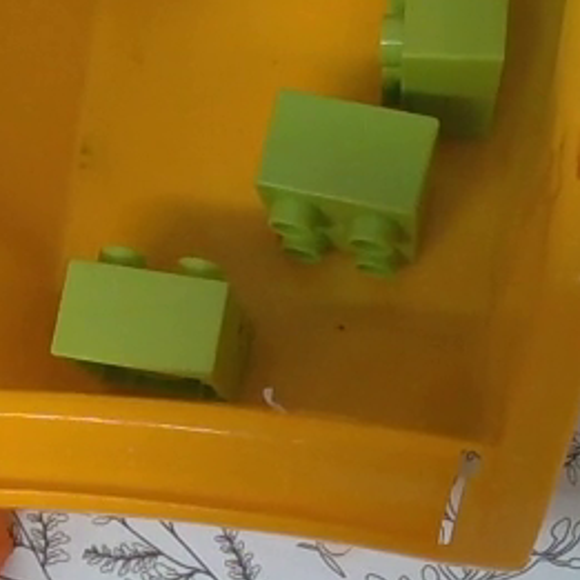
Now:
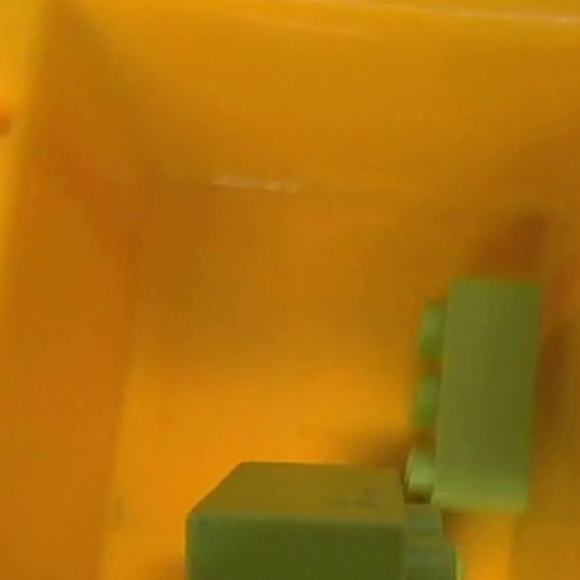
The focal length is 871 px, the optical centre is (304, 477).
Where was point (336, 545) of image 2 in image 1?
out of view
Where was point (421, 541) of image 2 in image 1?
moved
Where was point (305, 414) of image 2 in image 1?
[280, 46]
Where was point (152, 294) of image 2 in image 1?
out of view
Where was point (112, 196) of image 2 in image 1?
out of view
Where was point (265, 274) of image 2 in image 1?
out of view
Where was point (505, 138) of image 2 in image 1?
out of view
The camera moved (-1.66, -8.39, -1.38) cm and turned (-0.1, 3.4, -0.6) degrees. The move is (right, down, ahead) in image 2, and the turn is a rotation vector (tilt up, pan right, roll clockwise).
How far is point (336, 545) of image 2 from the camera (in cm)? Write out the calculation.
Match in image 1: out of view, so can't triangulate
Depth ~ 7.5 cm
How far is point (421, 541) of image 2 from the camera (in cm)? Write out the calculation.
Match in image 1: it moved, so can't triangulate
Depth ~ 8.4 cm
